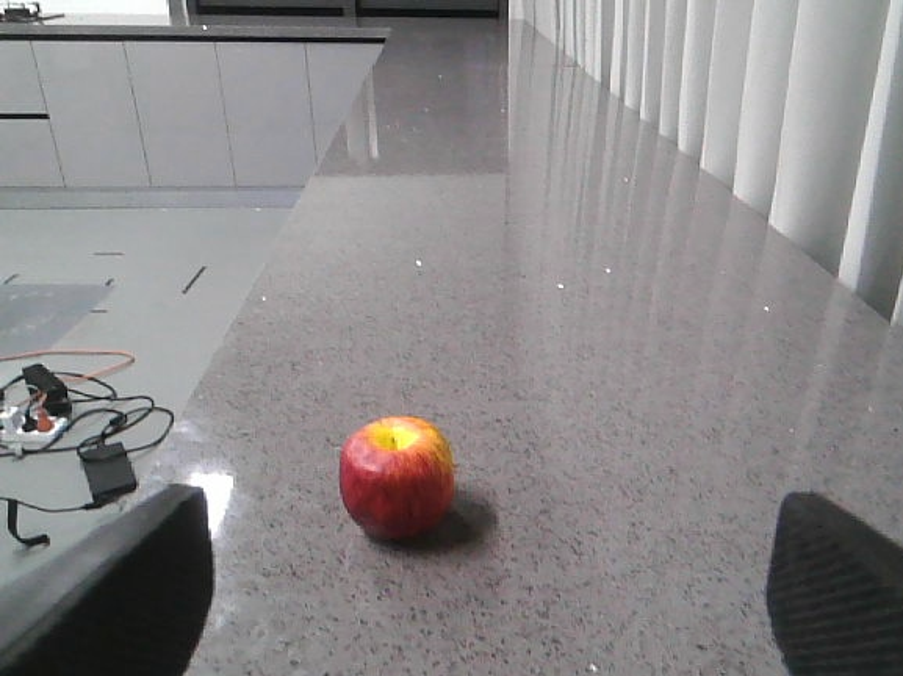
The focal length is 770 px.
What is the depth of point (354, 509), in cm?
46.3
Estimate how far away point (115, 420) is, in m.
2.180
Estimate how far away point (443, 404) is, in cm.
63.1
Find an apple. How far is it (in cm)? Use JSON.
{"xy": [398, 484], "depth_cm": 44.8}
